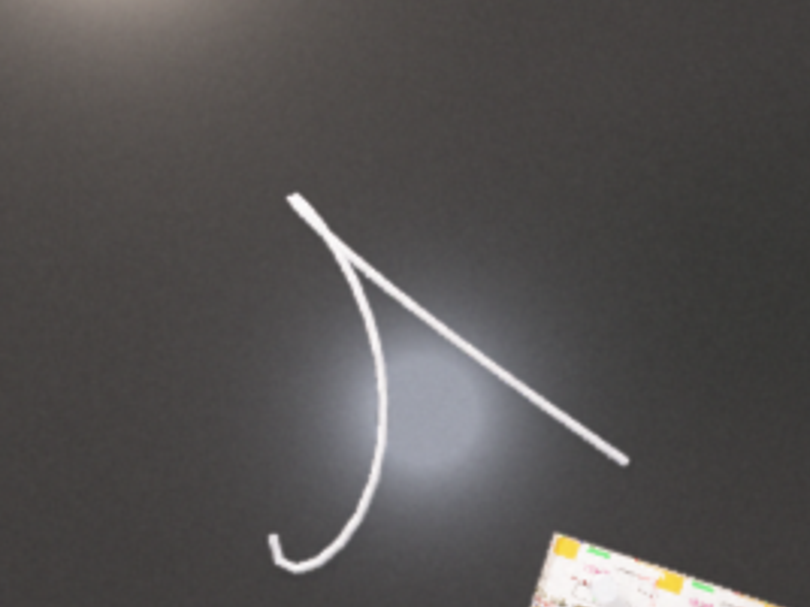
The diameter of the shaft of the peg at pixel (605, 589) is 0.6 in.
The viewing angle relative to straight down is 4°.
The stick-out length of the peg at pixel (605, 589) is 0.3 in.
